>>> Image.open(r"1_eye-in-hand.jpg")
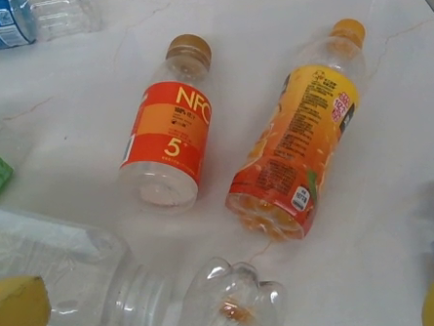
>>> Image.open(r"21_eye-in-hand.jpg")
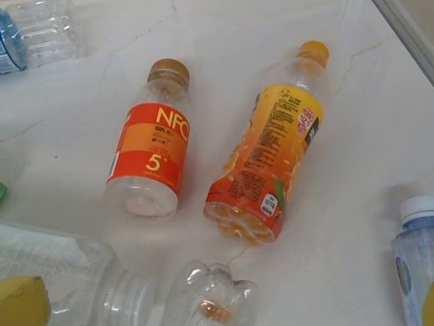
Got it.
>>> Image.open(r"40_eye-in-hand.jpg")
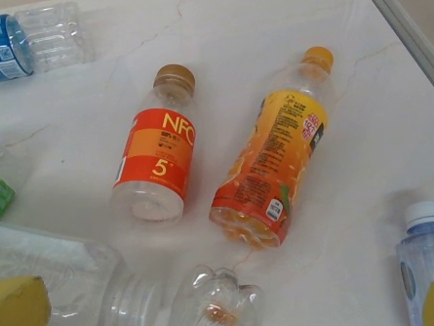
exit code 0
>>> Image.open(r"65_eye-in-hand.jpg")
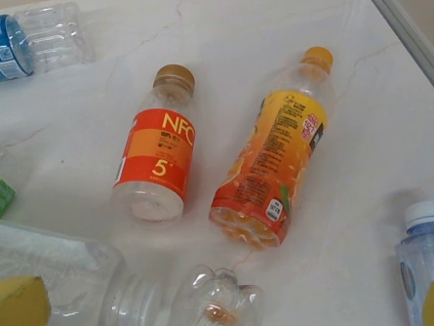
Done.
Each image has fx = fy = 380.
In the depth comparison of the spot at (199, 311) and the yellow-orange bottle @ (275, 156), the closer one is the spot at (199, 311).
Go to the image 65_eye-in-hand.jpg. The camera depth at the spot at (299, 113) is 31.8cm.
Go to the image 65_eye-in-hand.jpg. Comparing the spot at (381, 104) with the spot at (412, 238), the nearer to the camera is the spot at (412, 238).
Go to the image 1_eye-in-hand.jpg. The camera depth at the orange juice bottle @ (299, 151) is 26.1cm.
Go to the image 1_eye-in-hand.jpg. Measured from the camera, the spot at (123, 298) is 21.8cm away.
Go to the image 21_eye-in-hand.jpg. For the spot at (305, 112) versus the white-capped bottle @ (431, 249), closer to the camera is the white-capped bottle @ (431, 249).
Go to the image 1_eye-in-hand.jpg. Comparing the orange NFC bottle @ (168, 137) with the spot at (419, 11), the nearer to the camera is the orange NFC bottle @ (168, 137).
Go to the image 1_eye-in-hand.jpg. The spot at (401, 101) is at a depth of 34.8cm.
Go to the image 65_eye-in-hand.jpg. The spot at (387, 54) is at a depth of 43.1cm.
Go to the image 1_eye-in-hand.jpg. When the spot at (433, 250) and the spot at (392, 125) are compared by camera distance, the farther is the spot at (392, 125).
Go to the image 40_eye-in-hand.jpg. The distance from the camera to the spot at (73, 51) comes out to 43.0cm.
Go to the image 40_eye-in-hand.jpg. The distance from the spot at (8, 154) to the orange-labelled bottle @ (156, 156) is 15.3cm.
